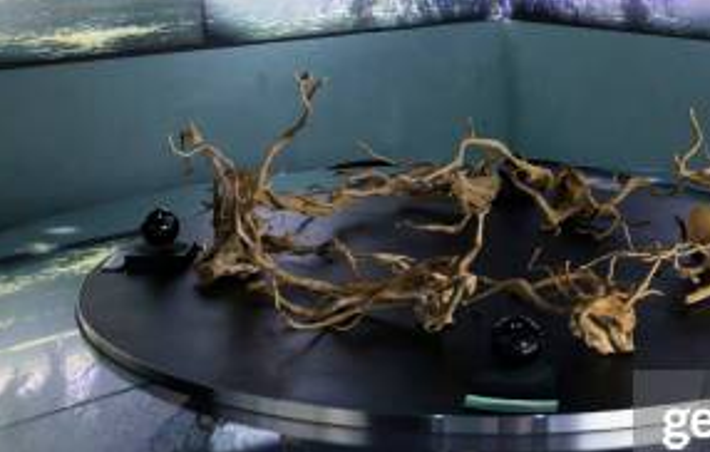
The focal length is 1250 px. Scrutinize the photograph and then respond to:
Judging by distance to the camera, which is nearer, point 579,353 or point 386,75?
point 579,353

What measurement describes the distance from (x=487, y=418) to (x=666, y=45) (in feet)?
10.4

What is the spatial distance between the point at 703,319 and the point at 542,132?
10.1 feet

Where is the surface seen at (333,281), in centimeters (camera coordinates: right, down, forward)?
(-4, 10, 221)

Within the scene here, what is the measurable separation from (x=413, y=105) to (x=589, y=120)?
0.68m

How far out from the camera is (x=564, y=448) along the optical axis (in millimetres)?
1555

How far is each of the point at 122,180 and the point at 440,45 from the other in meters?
1.42

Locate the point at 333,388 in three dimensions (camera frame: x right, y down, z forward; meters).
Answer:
(-0.03, 0.22, 1.71)

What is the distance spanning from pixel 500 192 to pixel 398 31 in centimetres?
198

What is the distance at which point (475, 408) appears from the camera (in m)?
1.63

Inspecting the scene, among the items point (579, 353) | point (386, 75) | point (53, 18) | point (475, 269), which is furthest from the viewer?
point (386, 75)

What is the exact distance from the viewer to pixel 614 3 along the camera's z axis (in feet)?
15.4

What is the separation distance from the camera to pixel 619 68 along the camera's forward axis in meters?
4.64

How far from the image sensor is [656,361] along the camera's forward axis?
1.77m

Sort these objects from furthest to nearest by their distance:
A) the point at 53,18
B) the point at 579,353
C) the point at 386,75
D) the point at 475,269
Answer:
1. the point at 386,75
2. the point at 53,18
3. the point at 475,269
4. the point at 579,353

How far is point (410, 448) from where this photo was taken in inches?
61.9

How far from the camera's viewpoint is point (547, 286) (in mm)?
2124

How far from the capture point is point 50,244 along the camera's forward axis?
269 centimetres

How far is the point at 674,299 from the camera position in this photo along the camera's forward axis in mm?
2051

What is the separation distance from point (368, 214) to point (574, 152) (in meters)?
2.28

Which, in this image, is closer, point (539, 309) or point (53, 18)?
point (539, 309)

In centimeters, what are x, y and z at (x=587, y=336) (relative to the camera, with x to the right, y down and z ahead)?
(34, 16, 179)
